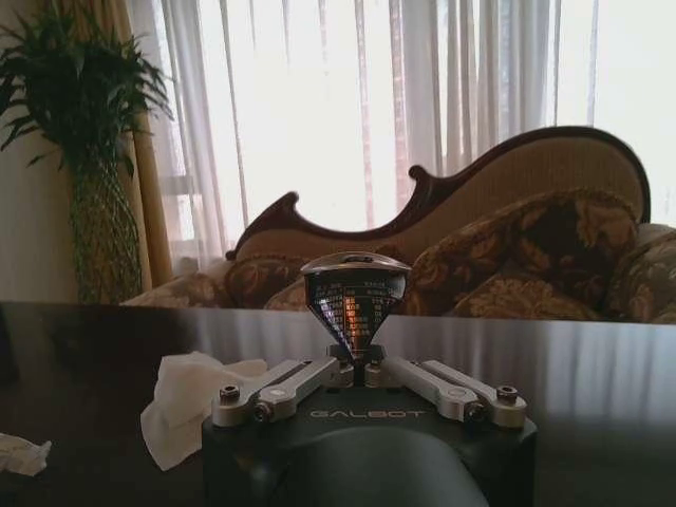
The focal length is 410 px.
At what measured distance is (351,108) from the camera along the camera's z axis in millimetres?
2208

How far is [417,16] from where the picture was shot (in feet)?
6.67

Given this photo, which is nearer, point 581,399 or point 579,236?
point 581,399

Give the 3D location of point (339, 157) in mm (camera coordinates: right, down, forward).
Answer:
(40, -544, 2282)

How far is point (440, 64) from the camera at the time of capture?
2056 millimetres

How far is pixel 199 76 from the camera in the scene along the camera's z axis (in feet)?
7.88

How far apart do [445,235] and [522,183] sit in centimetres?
32.5

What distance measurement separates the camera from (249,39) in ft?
7.47

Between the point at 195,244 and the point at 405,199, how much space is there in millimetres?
1366

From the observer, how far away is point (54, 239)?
2.56 m

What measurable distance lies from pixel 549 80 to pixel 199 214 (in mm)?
2062

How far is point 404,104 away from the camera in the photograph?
213.3 cm

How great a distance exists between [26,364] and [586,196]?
1406 millimetres

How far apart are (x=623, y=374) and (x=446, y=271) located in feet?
3.48

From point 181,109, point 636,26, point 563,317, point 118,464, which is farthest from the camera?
point 181,109

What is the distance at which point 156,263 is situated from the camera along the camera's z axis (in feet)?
8.57

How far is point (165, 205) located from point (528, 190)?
2127mm

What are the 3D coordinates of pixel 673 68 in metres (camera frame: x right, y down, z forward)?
(1.505, -0.831, 1.808)

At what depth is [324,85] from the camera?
7.283 feet

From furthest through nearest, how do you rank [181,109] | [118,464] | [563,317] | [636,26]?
[181,109]
[636,26]
[563,317]
[118,464]

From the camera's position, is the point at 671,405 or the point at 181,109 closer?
the point at 671,405

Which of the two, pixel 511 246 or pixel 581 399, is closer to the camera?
pixel 581 399

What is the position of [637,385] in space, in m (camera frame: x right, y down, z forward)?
(0.235, 0.099, 0.314)
